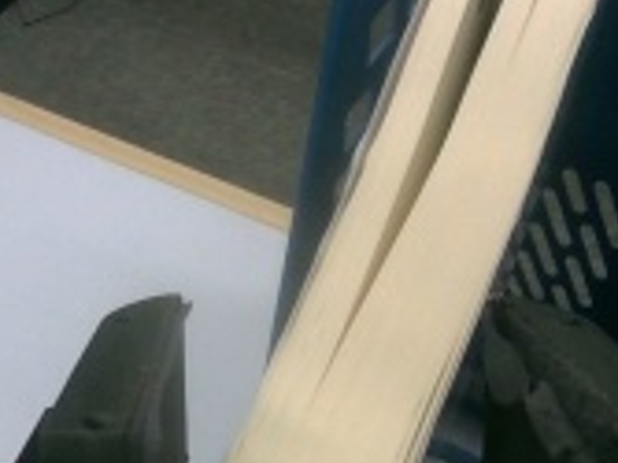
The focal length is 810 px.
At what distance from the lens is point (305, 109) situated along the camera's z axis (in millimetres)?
1378

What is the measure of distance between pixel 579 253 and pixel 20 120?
13.72 inches

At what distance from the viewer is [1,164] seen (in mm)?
455

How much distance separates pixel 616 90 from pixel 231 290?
221 mm

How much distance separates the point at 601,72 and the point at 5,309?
0.30 m

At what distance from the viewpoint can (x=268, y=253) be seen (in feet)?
1.38

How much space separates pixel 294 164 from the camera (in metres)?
1.30

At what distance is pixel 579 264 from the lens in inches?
11.89

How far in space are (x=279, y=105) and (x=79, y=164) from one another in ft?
3.10

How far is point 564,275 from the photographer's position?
1.019 feet

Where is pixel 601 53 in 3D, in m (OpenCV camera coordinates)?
(0.082, -0.049, 0.236)

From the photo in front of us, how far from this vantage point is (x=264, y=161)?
1305mm

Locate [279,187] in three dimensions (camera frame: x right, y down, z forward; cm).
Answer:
(-4.8, -6.7, 127.3)

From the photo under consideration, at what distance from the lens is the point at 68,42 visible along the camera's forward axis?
147.8 cm

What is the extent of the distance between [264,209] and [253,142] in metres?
0.89

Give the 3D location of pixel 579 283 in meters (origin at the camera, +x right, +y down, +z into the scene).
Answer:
(0.101, 0.020, 0.308)

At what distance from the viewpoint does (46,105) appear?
1.39m
